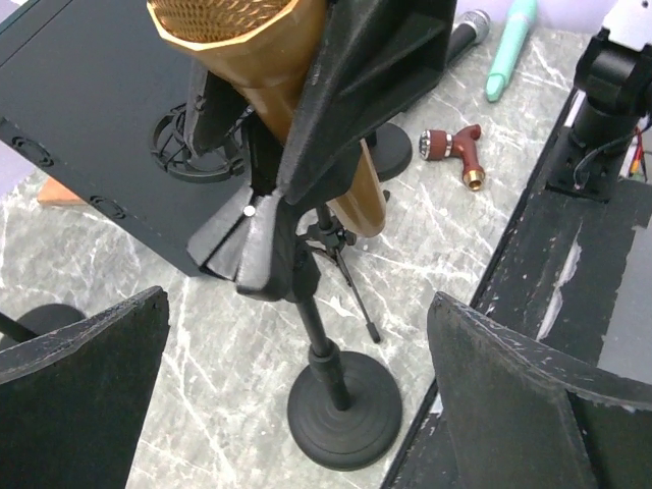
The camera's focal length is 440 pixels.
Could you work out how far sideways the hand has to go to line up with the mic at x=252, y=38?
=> left 10 mm
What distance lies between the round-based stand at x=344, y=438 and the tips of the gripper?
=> 293 mm
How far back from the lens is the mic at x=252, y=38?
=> 107 mm
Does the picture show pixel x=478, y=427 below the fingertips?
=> yes
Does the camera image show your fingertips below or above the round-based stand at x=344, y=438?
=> above
